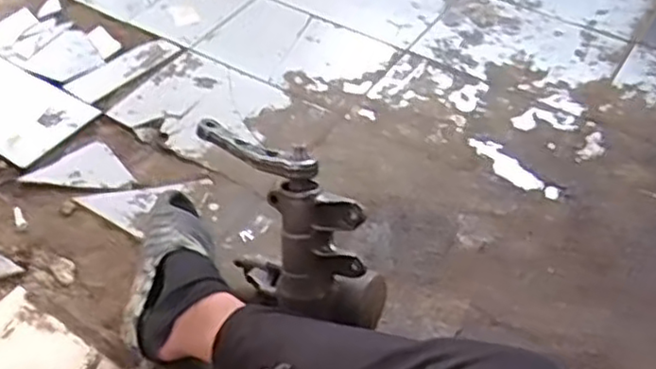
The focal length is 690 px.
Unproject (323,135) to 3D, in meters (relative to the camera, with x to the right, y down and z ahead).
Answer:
(-0.008, -0.089, 1.262)

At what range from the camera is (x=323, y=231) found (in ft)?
2.84

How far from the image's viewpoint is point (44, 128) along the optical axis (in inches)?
49.17

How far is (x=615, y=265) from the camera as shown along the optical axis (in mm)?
1032

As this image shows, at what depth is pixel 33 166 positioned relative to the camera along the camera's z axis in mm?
1198

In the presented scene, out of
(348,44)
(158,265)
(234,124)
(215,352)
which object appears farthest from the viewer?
(348,44)

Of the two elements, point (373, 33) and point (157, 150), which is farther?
point (373, 33)

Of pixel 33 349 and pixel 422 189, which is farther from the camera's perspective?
pixel 422 189

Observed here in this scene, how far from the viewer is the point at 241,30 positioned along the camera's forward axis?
4.705 feet

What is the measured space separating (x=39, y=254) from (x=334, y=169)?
1.636 ft

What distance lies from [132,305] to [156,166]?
13.16 inches

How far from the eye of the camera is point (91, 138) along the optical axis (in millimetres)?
1235

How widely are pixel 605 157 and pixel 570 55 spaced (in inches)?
10.18

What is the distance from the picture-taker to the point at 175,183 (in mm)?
1185

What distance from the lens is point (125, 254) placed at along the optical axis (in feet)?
3.59

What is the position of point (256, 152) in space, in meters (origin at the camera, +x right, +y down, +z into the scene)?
(-0.090, -0.040, 0.864)

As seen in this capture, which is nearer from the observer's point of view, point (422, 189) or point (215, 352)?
point (215, 352)

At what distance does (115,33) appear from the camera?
1.42 metres

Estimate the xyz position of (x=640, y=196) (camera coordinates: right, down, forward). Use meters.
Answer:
(0.508, 0.019, 1.120)

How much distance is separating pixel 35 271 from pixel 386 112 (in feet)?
2.19

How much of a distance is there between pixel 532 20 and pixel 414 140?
0.41m

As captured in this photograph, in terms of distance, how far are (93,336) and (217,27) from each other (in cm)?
70.7

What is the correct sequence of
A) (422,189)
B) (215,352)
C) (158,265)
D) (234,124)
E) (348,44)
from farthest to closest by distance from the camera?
(348,44) → (234,124) → (422,189) → (158,265) → (215,352)
